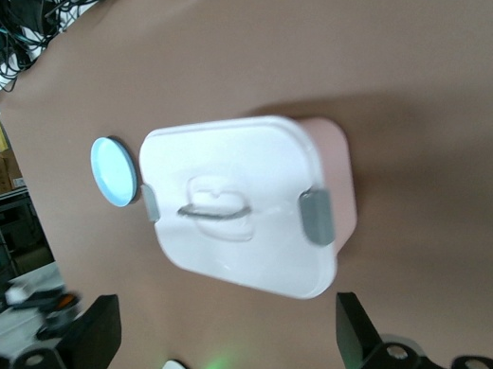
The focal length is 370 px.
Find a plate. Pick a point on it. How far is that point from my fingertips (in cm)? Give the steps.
Where the fingertips would meet: at (228, 300), depth: about 16.4 cm
Plate: at (114, 172), depth: about 94.8 cm
Ahead = object depth - fingertip depth = 94.8 - 16.4 = 78.4 cm
Right of the fingertips: about -34.7 cm
Down from the fingertips: about -4.5 cm
Total distance = sqrt(ahead^2 + right^2 + down^2) = sqrt(78.4^2 + (-34.7)^2 + (-4.5)^2) = 85.9 cm
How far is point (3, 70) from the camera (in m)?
1.179
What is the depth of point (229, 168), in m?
0.481
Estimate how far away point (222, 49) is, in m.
0.627
